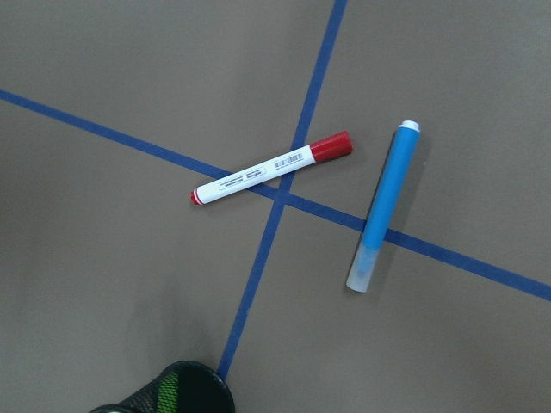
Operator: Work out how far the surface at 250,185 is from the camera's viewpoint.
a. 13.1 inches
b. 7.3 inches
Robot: a. 13.1 inches
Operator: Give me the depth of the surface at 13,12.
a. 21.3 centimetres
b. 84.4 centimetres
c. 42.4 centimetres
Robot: c. 42.4 centimetres
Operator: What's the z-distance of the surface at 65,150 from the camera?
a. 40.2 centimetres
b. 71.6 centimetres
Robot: a. 40.2 centimetres
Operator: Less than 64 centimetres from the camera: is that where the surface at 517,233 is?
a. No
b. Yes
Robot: b. Yes
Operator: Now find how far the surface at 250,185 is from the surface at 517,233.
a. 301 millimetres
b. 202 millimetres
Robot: b. 202 millimetres
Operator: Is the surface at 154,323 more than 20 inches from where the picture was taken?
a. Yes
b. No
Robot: b. No
